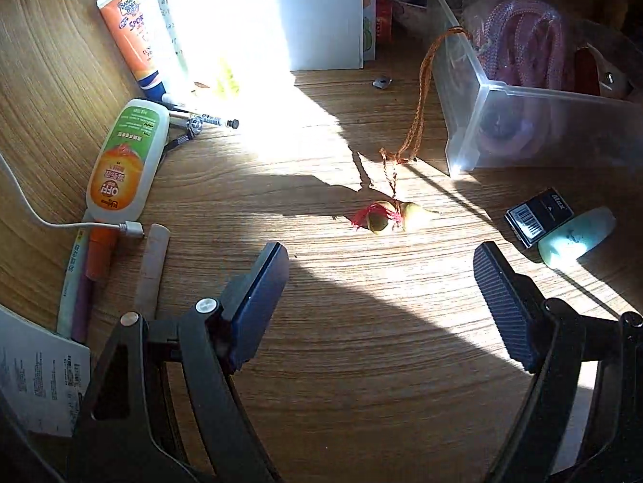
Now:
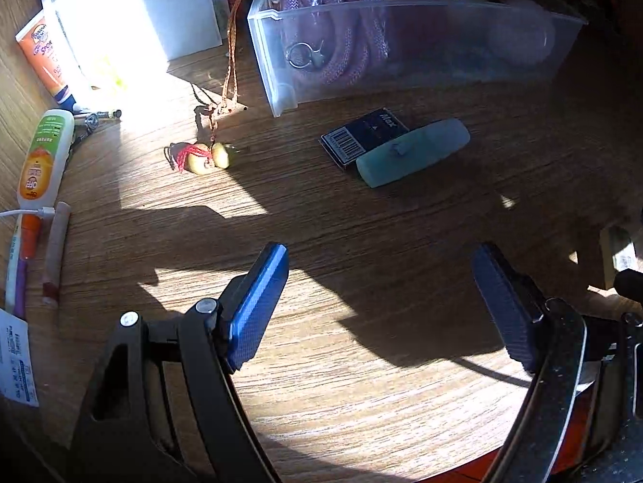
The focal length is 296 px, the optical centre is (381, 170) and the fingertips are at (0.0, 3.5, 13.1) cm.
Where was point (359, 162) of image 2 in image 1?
[542, 243]
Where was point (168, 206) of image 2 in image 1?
[333, 264]
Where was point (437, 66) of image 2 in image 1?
[588, 150]
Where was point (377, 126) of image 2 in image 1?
[551, 207]
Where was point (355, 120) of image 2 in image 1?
[533, 198]
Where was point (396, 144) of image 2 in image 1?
[571, 230]
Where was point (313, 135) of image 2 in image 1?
[492, 206]
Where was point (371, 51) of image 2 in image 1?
[557, 135]
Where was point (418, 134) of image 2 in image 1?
[585, 221]
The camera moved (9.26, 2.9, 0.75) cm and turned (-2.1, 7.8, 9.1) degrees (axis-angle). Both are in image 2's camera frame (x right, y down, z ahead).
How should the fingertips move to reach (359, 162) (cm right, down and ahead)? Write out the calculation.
In image 1: (542, 243)
Lens distortion: too large to triangulate
Estimated depth: about 16.0 cm
Right of the camera = (x - centre x) * depth / focal length = (359 - 381) * 16.0 / 296 = -1.2 cm
Down from the camera = (y - centre y) * depth / focal length = (162 - 170) * 16.0 / 296 = -0.4 cm
Offset = (right, down, depth) - fingertips = (-1.2, -0.4, 16.0) - (0.0, 3.5, 13.1) = (-1.2, -3.9, 2.9) cm
If I closed now, would that point be between the fingertips? no
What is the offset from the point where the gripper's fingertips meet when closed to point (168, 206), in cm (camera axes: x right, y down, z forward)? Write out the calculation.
In image 1: (333, 264)
Lens distortion: too large to triangulate
Estimated depth: about 14.8 cm
Right of the camera: about -13.2 cm
Down from the camera: about 2.2 cm
Offset = (right, down, depth) - fingertips = (-13.2, 2.2, 14.8) - (0.0, 3.5, 13.1) = (-13.2, -1.3, 1.7) cm
If I closed now, would that point be between the fingertips? no
